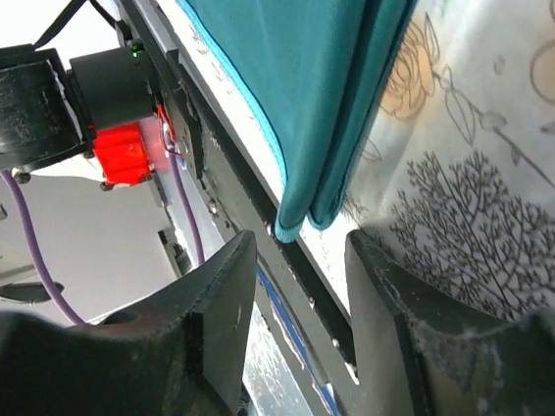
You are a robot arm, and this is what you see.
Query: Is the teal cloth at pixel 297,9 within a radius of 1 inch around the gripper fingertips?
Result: no
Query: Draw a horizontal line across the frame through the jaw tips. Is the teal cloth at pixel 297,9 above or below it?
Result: above
